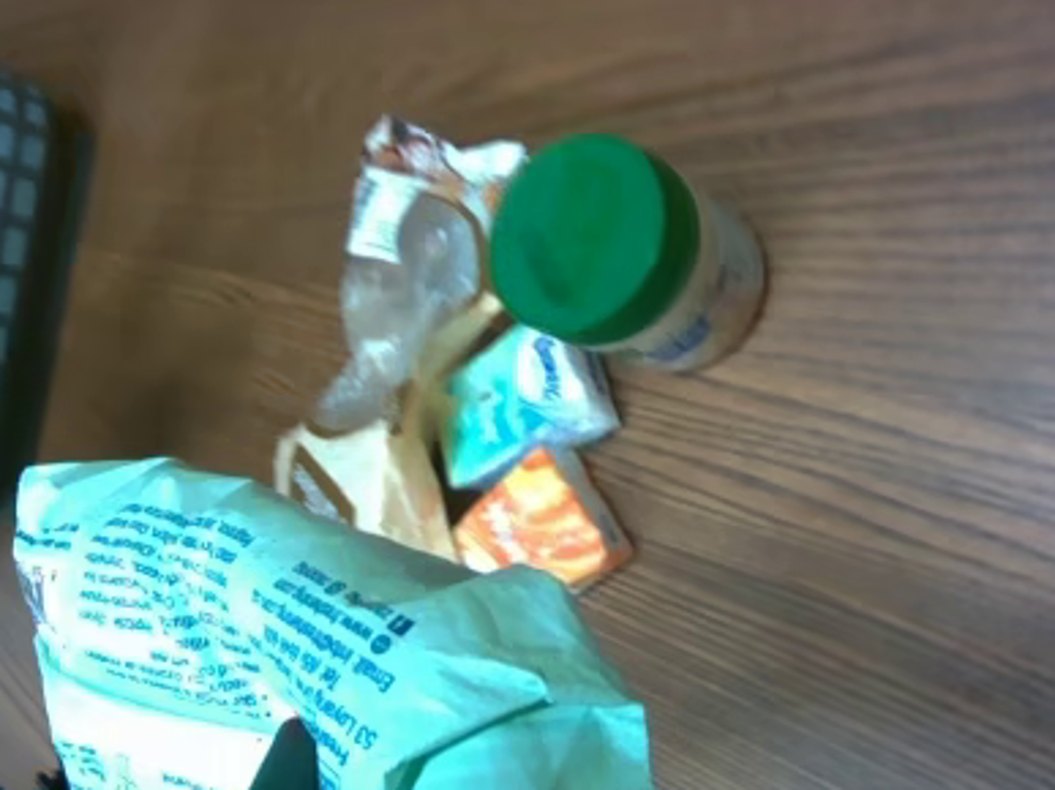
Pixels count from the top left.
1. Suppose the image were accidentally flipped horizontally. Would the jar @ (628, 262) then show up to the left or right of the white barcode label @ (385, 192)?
left
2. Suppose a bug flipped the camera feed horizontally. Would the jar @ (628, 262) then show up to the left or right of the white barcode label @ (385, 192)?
left
